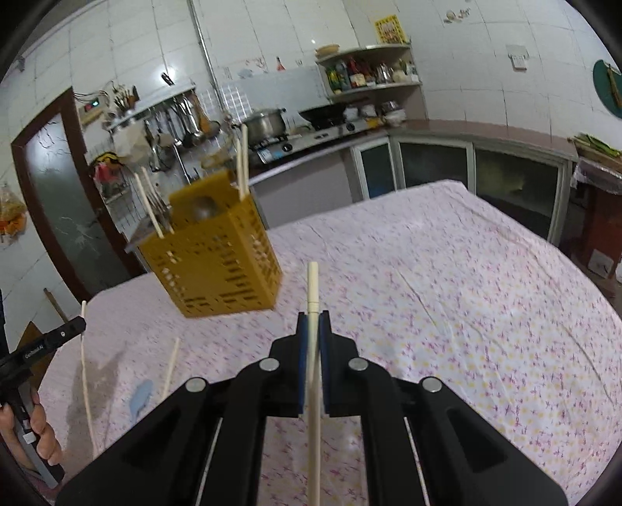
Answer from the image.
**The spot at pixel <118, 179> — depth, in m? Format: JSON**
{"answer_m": 1.037}

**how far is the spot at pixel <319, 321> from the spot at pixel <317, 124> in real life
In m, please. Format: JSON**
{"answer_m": 1.443}

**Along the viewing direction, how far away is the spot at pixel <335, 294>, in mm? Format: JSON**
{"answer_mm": 272}

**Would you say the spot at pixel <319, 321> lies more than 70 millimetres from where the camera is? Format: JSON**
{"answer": true}

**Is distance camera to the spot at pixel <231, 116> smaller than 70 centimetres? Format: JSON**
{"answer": false}

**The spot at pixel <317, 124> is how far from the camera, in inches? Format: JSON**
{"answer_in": 51.0}

